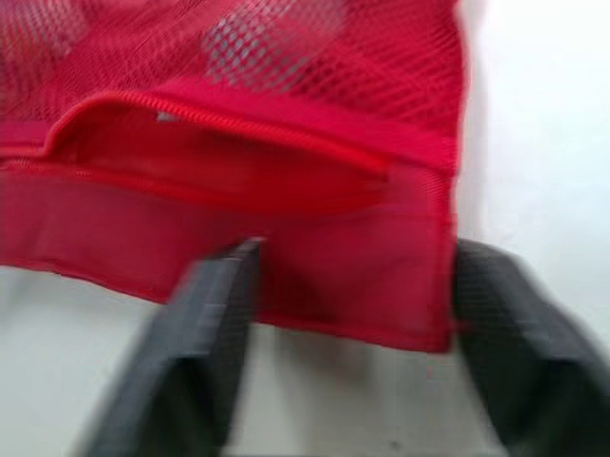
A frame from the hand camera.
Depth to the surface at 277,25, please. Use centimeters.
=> approx. 11.9 centimeters
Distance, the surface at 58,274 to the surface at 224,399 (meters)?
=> approx. 0.089 meters
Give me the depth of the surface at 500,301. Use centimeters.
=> approx. 7.0 centimeters
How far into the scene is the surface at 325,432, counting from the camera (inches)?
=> approx. 3.5 inches
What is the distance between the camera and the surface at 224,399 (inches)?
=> approx. 2.6 inches
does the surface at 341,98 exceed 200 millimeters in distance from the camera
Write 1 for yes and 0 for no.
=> 0
